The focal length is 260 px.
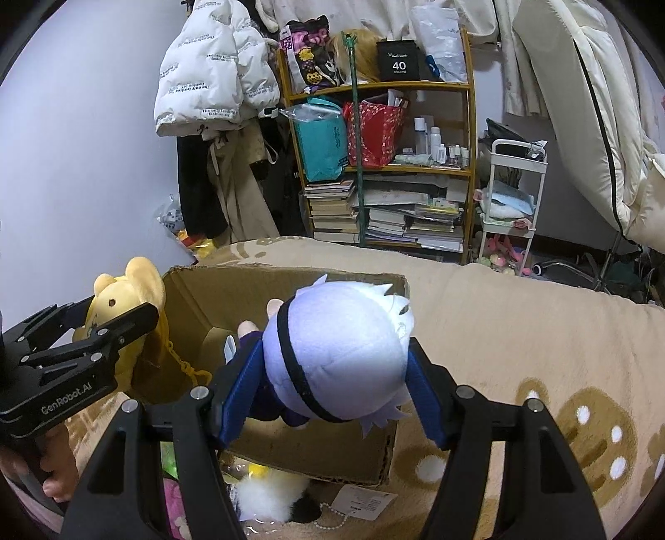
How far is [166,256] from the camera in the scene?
1074 millimetres

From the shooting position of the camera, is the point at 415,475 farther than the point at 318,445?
No

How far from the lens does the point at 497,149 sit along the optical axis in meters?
0.571

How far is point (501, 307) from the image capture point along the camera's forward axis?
29.3 centimetres

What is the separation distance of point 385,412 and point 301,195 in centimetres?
106.1

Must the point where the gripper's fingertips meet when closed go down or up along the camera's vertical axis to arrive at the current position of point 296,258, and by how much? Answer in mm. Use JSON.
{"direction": "up", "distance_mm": 67}

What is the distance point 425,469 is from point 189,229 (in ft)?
3.716

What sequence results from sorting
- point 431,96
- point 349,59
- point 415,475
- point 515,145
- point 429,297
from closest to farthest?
point 415,475 → point 429,297 → point 515,145 → point 349,59 → point 431,96

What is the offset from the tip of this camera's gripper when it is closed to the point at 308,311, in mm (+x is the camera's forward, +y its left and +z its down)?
(-28, 10, -22)

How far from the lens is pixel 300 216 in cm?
118.1

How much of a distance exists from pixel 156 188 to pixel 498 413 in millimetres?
1305

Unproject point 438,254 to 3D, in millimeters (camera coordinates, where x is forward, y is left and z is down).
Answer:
(1027, -453, -91)

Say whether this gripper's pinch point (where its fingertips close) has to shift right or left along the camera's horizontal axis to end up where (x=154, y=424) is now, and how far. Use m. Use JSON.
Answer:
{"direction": "left", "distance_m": 0.057}

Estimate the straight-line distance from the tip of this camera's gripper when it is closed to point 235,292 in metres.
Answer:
0.160

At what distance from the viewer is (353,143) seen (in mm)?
856

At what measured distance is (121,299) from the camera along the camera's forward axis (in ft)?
0.436

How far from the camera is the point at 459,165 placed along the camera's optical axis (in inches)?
32.10

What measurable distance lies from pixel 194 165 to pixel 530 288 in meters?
1.103

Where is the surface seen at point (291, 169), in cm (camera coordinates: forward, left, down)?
(107.6, 18.3, -47.9)

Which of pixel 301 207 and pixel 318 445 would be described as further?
pixel 301 207

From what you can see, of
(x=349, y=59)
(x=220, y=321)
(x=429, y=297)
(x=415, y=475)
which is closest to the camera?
(x=415, y=475)

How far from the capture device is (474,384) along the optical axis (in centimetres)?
21.8

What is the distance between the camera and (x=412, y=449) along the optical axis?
0.180 meters

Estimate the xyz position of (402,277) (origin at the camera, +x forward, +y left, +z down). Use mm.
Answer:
(188, -53, 1)

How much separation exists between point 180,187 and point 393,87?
910 millimetres

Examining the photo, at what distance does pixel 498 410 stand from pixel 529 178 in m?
1.103

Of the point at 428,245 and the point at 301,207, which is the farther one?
the point at 301,207
